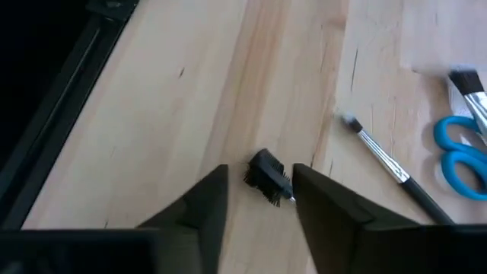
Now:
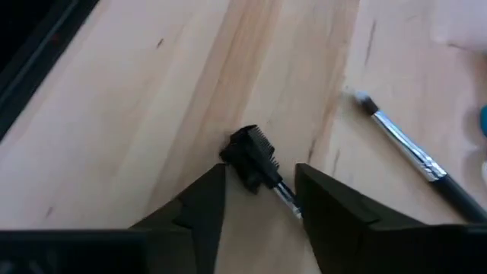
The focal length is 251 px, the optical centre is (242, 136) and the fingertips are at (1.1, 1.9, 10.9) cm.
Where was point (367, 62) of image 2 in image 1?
[352, 87]
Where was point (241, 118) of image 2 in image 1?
[256, 138]
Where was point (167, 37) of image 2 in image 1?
[187, 66]
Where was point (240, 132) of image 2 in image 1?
[255, 157]
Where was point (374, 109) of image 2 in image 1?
[358, 128]
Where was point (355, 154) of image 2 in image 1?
[345, 164]
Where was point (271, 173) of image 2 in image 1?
[287, 188]
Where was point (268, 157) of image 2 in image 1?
[281, 175]
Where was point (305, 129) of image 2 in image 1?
[307, 145]
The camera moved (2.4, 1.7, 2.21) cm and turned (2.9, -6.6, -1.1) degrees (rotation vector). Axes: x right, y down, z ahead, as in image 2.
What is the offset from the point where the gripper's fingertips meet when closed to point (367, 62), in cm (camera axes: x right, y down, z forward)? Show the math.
In image 1: (352, 87)
Lens distortion: small
With the camera's turn undone = (352, 87) rotated by (-2.9, 6.6, 1.1) degrees = (388, 100)
Shift in y = 100 - 62 = 38 px
Pixels from centre = 100 - 136 = -36 px
Depth = (focal length * move down - pixels from centre * move ahead) / shift = (251 * 1.7 - (-36) * 2.21) / 38 = (426.7 - (-79.56)) / 38 = 506.26 / 38 = 13.3 cm
Right of the camera = (x - centre x) * depth / focal length = (367 - 242) * 13.3 / 251 = 6.6 cm
Down from the camera = (y - centre y) * depth / focal length = (62 - 136) * 13.3 / 251 = -3.9 cm
From the fingertips = (right, down, depth) - fingertips = (6.6, -3.9, 13.3) - (1.1, 1.9, 10.9) = (5.5, -5.8, 2.4) cm
Between the fingers? no
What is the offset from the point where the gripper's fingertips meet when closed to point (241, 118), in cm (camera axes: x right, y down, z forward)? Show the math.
In image 1: (256, 138)
Lens distortion: small
With the camera's turn undone = (256, 138) rotated by (-2.9, 6.6, 1.1) degrees = (285, 151)
Shift in x = 285 - 241 = 44 px
Pixels from centre = 285 - 242 = 43 px
Depth = (focal length * move right - pixels from centre * move ahead) / shift = (251 * 2.4 - 43 * 2.21) / 44 = (602.4 - 95.03) / 44 = 507.37 / 44 = 11.5 cm
Right of the camera = (x - centre x) * depth / focal length = (241 - 242) * 11.5 / 251 = 0.0 cm
Down from the camera = (y - centre y) * depth / focal length = (118 - 136) * 11.5 / 251 = -0.8 cm
From the fingertips = (right, down, depth) - fingertips = (0.0, -0.8, 11.5) - (1.1, 1.9, 10.9) = (-1.1, -2.7, 0.6) cm
Between the fingers? no
